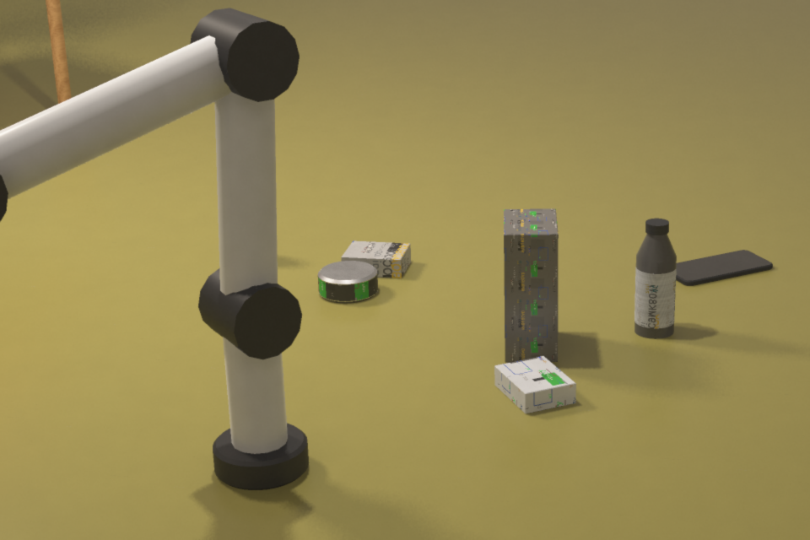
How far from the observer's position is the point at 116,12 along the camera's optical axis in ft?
13.546

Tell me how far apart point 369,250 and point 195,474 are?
2.097 feet

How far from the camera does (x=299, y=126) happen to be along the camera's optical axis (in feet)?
9.653

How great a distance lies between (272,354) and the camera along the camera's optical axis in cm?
154.1

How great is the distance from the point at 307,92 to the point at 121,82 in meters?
1.809

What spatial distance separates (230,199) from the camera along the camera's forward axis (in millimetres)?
1492

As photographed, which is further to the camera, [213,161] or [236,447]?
[213,161]

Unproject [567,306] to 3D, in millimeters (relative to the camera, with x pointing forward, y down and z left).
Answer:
(2031, 51, -225)

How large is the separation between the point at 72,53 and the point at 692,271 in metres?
2.040

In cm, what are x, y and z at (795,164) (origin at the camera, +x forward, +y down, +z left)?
(260.3, -18.8, -69.1)

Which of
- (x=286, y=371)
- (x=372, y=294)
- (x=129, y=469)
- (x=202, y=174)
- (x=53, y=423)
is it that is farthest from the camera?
(x=202, y=174)

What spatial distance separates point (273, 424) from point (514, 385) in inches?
12.55

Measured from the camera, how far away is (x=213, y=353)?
192.3 cm

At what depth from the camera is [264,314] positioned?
1521mm

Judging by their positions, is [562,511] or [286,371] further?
[286,371]

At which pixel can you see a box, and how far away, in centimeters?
(535, 385), 174.1 centimeters

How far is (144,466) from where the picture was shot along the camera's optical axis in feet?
5.392

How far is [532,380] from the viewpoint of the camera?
1.752 metres

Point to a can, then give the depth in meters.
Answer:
[348,282], 2.055 meters
